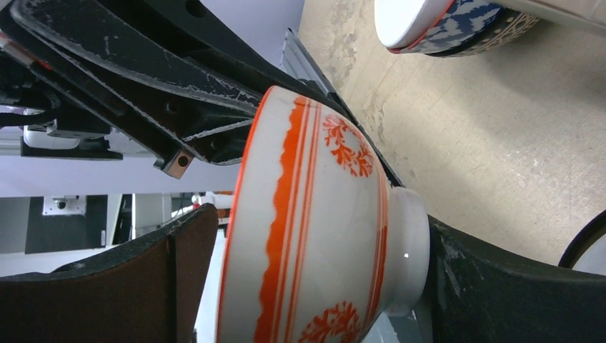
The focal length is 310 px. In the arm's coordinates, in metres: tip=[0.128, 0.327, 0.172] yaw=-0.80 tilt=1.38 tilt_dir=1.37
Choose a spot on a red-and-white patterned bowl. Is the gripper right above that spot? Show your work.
Red-and-white patterned bowl: pixel (326, 259)
Where the gripper would land: (532, 203)
Error right in the picture ≈ 0.066 m (as if seen from straight overhead; perspective puts the point's pixel left of the landing spot)
Error up in the picture ≈ -0.010 m
Picture right, in the arm's axes = (cos(yaw), sin(yaw)) = (cos(-0.80), sin(-0.80)) = (0.697, -0.717)
Picture up, in the arm's axes = (-sin(yaw), cos(yaw)) = (0.717, 0.697)
Move = error right × picture right + error up × picture up = 0.066 × (0.697, -0.717) + (-0.010) × (0.717, 0.697) = (0.039, -0.054) m
New position = tip + move = (0.128, 0.327) + (0.039, -0.054) = (0.167, 0.273) m
Length of the move = √(0.039² + (-0.054)²) = 0.067 m
Lined up (within 0.02 m)? 0.067 ≥ 0.02, so no
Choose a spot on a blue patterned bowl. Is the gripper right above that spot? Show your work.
Blue patterned bowl: pixel (457, 25)
Where the gripper would land: (532, 203)
Error right in the picture ≈ 0.026 m (as if seen from straight overhead; perspective puts the point's pixel left of the landing spot)
Error up in the picture ≈ 0.090 m
Picture right, in the arm's axes = (cos(yaw), sin(yaw)) = (cos(-0.80), sin(-0.80)) = (0.697, -0.717)
Picture up, in the arm's axes = (-sin(yaw), cos(yaw)) = (0.717, 0.697)
Move = error right × picture right + error up × picture up = 0.026 × (0.697, -0.717) + 0.090 × (0.717, 0.697) = (0.083, 0.044) m
New position = tip + move = (0.128, 0.327) + (0.083, 0.044) = (0.211, 0.371) m
Length of the move = √(0.083² + 0.044²) = 0.094 m
Lined up (within 0.02 m)? 0.094 ≥ 0.02, so no
